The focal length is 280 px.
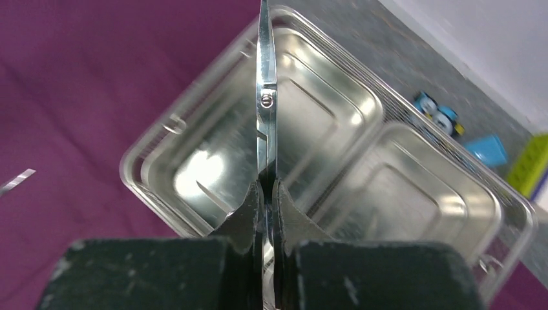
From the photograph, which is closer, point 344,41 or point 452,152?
point 452,152

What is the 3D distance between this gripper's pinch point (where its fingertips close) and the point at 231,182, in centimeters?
18.5

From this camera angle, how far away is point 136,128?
1.117ft

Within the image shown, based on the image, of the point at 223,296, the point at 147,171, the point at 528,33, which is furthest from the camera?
the point at 528,33

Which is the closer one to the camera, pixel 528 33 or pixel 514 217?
pixel 514 217

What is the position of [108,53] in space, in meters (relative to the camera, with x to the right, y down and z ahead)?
(-0.210, -0.131, 0.356)

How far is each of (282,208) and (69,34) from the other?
1.342 feet

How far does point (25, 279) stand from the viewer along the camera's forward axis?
30.7 cm

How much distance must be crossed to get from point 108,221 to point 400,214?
1.120ft

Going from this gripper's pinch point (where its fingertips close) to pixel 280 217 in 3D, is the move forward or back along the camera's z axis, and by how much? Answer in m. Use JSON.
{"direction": "back", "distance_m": 0.055}

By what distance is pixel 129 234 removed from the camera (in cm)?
31.9

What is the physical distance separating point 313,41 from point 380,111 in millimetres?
107

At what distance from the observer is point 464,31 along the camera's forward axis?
359 millimetres

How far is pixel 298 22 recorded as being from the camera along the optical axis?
30.5 centimetres

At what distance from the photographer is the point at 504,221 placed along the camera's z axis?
29.1 centimetres

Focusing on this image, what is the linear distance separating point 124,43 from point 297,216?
37.0 centimetres

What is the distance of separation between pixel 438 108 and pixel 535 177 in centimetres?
13.0

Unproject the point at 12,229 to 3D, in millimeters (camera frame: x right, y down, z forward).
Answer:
(-296, 84, 316)

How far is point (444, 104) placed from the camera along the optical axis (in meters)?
0.362

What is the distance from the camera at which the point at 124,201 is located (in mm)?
325

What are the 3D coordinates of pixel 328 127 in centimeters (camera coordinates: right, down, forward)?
(6.9, -3.5, 34.3)

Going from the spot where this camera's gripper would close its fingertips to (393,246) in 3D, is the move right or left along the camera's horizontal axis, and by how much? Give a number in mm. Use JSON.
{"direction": "right", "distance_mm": 16}

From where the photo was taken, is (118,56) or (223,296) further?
(118,56)

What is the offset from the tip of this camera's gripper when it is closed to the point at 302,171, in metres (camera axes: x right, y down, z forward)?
(0.037, 0.002, 0.184)

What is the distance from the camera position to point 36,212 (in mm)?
320

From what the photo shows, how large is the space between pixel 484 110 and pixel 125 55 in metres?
0.472

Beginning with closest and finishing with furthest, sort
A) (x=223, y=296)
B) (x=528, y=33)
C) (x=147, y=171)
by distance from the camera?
(x=223, y=296) → (x=147, y=171) → (x=528, y=33)
